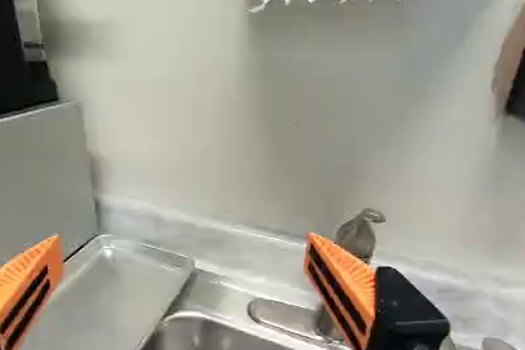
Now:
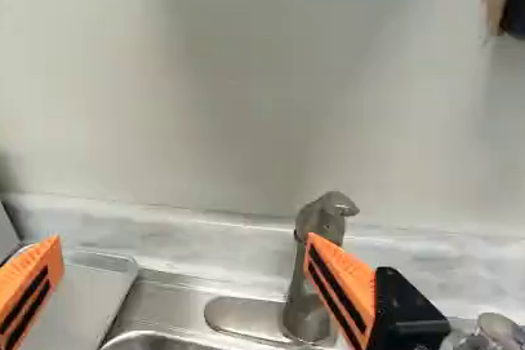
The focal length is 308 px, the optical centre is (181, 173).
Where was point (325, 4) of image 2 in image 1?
[374, 81]
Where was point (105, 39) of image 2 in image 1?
[205, 85]
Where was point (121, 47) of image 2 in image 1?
[216, 91]
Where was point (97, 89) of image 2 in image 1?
[190, 119]
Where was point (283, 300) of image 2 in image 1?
[315, 308]
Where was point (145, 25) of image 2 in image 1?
[237, 79]
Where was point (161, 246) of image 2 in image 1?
[216, 251]
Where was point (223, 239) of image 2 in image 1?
[270, 251]
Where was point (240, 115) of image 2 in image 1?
[299, 152]
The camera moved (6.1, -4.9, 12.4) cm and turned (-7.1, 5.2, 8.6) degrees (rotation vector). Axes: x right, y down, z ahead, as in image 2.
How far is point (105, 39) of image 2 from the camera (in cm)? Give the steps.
Match in image 1: (205, 85)
Lens distortion: small
Corrected for the turn = (205, 85) rotated by (7.1, -5.2, -8.6) degrees = (161, 42)
Parallax in x = 161 − 105 = 56 px
Pixels from centre = 161 − 181 = -20 px
Depth = (focal length × move right − pixels from centre × move ahead) / parallax = (308 × 6.1 − (-20) × 12.4) / 56 = (1878.8 − (-248)) / 56 = 2126.8 / 56 = 38.0 cm
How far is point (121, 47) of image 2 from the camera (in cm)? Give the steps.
Match in image 1: (216, 91)
Lens distortion: small
Corrected for the turn = (216, 91) rotated by (7.1, -5.2, -8.6) degrees = (173, 47)
Parallax in x = 173 − 121 = 52 px
Pixels from centre = 173 − 181 = -8 px
Depth = (focal length × move right − pixels from centre × move ahead) / parallax = (308 × 6.1 − (-8) × 12.4) / 52 = (1878.8 − (-99.2)) / 52 = 1978 / 52 = 38.0 cm
